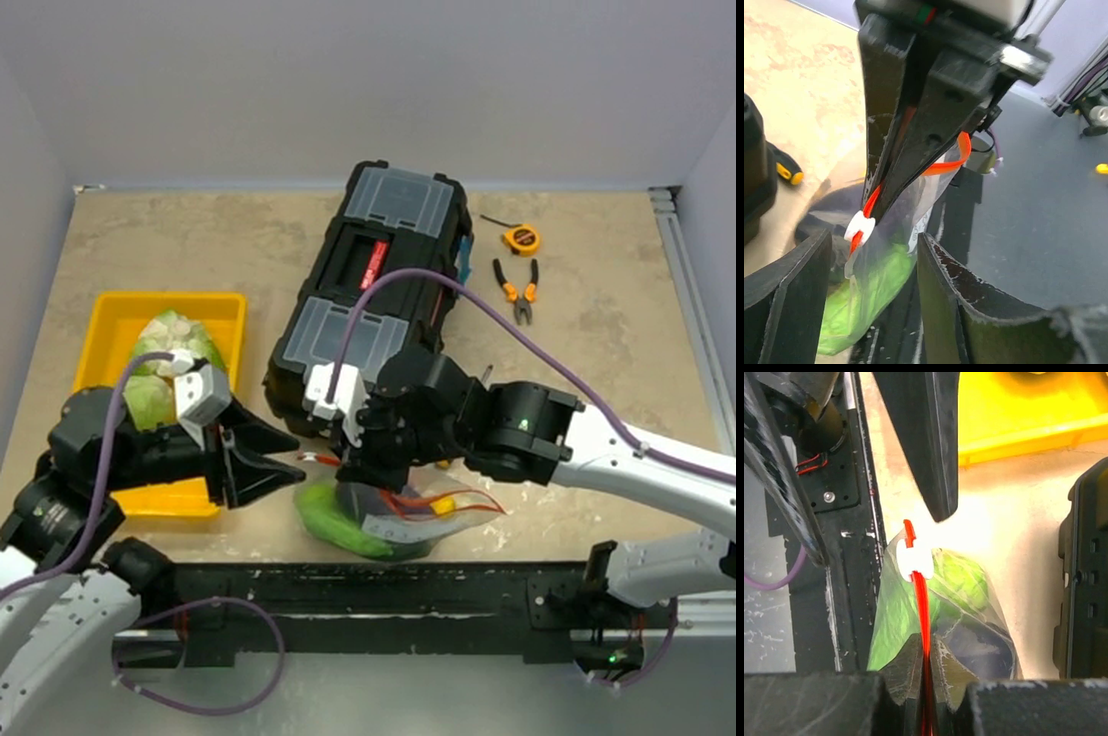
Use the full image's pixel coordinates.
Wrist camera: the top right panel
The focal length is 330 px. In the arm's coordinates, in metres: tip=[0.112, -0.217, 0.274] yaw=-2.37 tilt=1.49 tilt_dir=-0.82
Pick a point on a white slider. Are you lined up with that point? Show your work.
White slider: pixel (860, 226)
Going straight down, the gripper lands at: (812, 347)
Gap right in the picture ≈ 0.000 m
Gap up in the picture ≈ 0.023 m
Picture right, in the arm's axes = (cos(yaw), sin(yaw)) = (cos(-2.37), sin(-2.37)) = (-0.717, -0.697)
Picture up, in the arm's axes = (-sin(yaw), cos(yaw)) = (0.697, -0.717)
Move = gap right × picture right + gap up × picture up = 0.000 × (-0.717, -0.697) + 0.023 × (0.697, -0.717) = (0.016, -0.016) m
New position = tip + move = (0.112, -0.217) + (0.016, -0.016) = (0.128, -0.233) m
Length of the move = √(0.016² + (-0.016)²) = 0.023 m
Lined up (within 0.02 m)? 0.023 ≥ 0.02, so no
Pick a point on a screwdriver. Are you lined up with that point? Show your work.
Screwdriver: pixel (786, 168)
Going straight down, the gripper lands at: (812, 347)
Gap right in the picture ≈ -0.067 m
Gap up in the picture ≈ 0.209 m
Picture right, in the arm's axes = (cos(yaw), sin(yaw)) = (cos(-2.37), sin(-2.37)) = (-0.717, -0.697)
Picture up, in the arm's axes = (-sin(yaw), cos(yaw)) = (0.697, -0.717)
Move = gap right × picture right + gap up × picture up = -0.067 × (-0.717, -0.697) + 0.209 × (0.697, -0.717) = (0.194, -0.103) m
New position = tip + move = (0.112, -0.217) + (0.194, -0.103) = (0.306, -0.320) m
Length of the move = √(0.194² + (-0.103)²) = 0.220 m
Lined up (within 0.02 m)? 0.220 ≥ 0.02, so no
